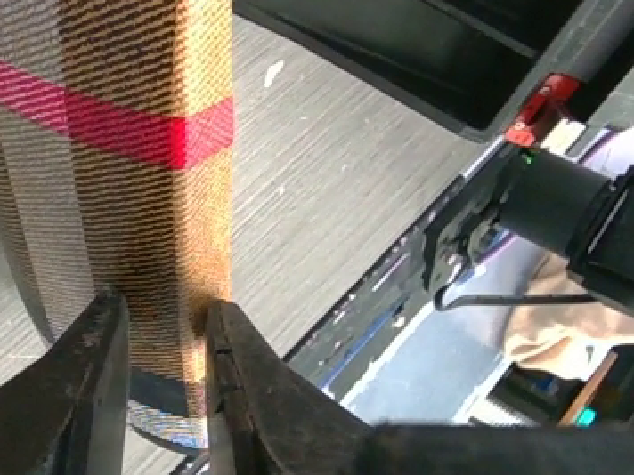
The camera sees pixel (312, 31) at a depth of 18.7 cm.
The estimated depth of pixel (196, 370) from the camera is 15.0 cm.
Of the two, pixel (601, 182) and pixel (371, 267), the one nearest the camera is pixel (371, 267).
From where the picture was taken, pixel (346, 230) is about 40.7 cm away.
As far as I can tell, pixel (549, 15) is 17.9 cm from the camera.
